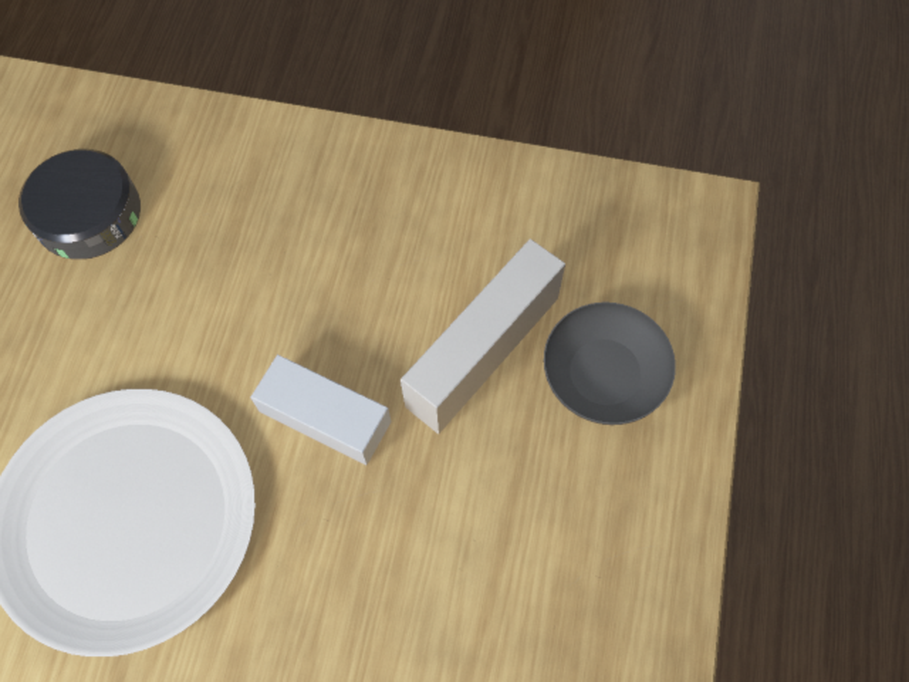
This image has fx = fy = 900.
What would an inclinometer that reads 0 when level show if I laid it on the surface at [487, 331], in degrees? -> about 0°
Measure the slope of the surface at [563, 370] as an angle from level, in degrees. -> about 28°
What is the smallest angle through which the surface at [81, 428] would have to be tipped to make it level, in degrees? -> about 27°
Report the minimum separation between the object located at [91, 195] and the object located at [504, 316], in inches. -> about 10.4 in
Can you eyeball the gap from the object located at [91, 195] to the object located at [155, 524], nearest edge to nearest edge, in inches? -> about 4.7 in
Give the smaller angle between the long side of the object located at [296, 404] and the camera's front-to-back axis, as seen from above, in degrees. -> about 62°
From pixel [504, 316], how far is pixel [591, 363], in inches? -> about 3.4 in
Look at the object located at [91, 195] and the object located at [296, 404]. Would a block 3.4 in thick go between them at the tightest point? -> yes
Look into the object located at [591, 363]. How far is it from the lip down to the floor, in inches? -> about 0.8 in
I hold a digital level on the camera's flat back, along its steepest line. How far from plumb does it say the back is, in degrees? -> about 67°
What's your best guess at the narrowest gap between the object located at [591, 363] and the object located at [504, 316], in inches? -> about 0.6 in
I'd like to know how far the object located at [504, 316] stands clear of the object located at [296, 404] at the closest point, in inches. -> about 0.6 in
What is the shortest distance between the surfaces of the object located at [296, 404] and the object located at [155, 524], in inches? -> about 1.0 in
